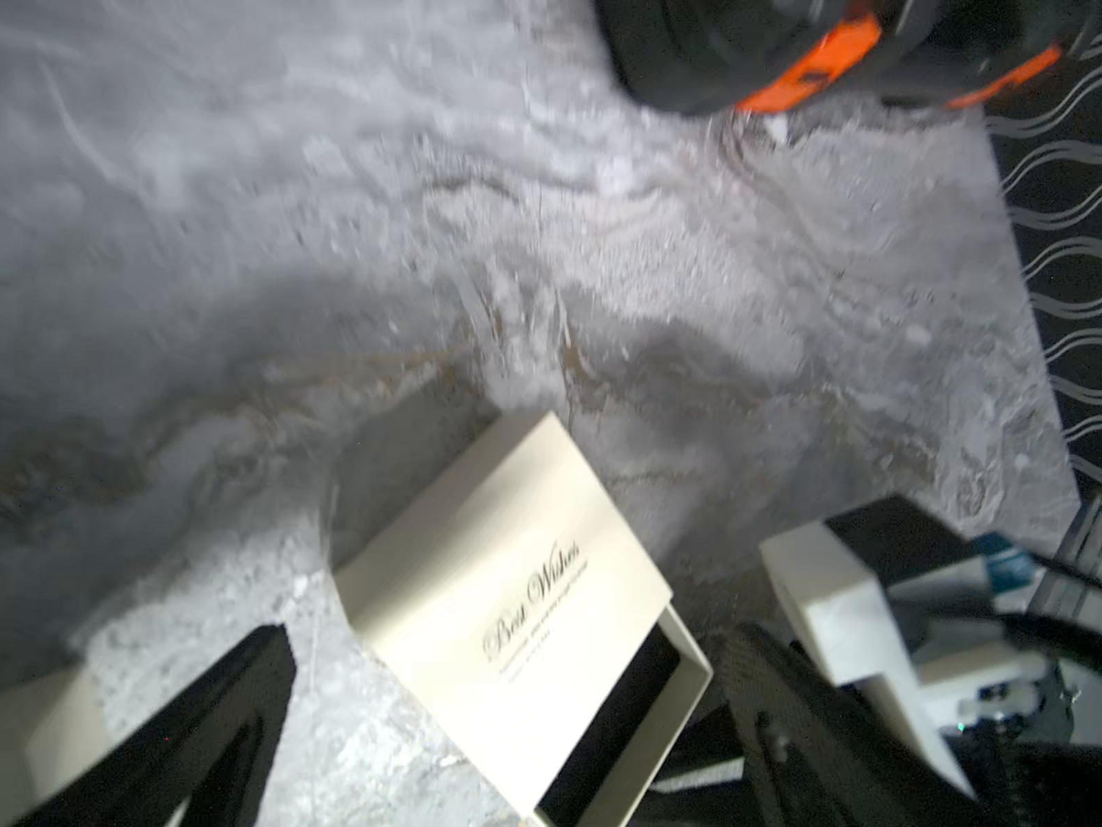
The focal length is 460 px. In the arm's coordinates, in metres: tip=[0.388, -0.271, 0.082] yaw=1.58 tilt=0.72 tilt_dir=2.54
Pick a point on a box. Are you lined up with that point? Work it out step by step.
Box: at (505, 595)
Where the gripper would land if it went straight down: (452, 599)
Offset right in the image ≈ 0.016 m
Offset up in the image ≈ -0.001 m
Image right, in the arm's axes = (cos(yaw), sin(yaw)) = (cos(1.58), sin(1.58)) = (-0.009, 1.000)
Image up, in the arm's axes = (-sin(yaw), cos(yaw)) = (-1.000, -0.009)
Move = offset right × image right + offset up × image up = 0.016 × (-0.009, 1.000) + (-0.001) × (-1.000, -0.009) = (0.001, 0.016) m
Target = tip + move = (0.388, -0.271) + (0.001, 0.016) = (0.389, -0.255) m
Distance to move = √(0.001² + 0.016²) = 0.016 m
Lined up (within 0.02 m)? 0.016 < 0.02, so yes
